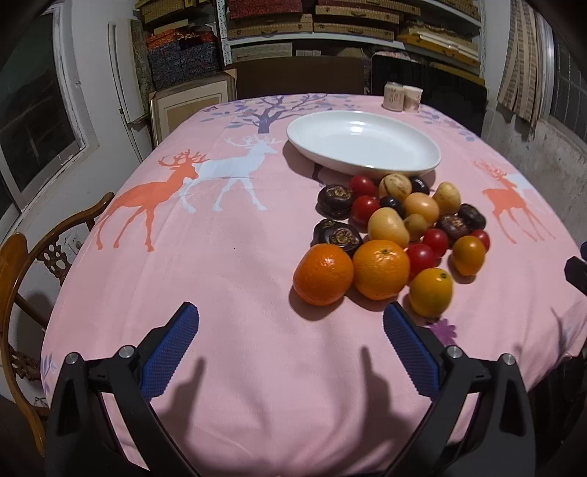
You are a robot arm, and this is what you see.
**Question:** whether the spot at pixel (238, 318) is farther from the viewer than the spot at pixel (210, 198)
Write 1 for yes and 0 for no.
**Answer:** 0

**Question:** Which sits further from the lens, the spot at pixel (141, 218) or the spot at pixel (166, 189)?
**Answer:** The spot at pixel (166, 189).

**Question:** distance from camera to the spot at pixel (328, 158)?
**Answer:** Approx. 25.8 centimetres.

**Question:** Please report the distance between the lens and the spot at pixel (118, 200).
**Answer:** Approx. 27.9 centimetres.

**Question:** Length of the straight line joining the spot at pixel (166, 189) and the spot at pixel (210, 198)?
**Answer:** Approx. 8.5 centimetres.

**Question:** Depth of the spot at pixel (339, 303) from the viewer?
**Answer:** Approx. 16.8 centimetres.

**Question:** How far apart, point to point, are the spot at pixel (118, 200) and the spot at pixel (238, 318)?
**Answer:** Approx. 29.0 centimetres.

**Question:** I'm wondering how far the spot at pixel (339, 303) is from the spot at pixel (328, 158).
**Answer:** Approx. 17.4 centimetres.

